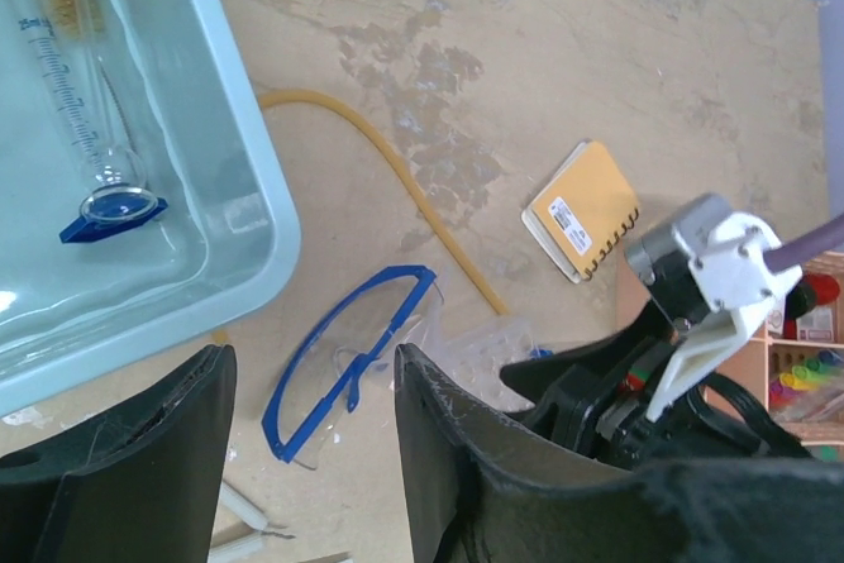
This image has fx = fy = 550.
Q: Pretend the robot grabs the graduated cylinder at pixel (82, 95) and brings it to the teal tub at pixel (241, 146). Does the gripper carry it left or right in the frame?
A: Right
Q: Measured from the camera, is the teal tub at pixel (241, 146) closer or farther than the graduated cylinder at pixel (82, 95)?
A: Closer
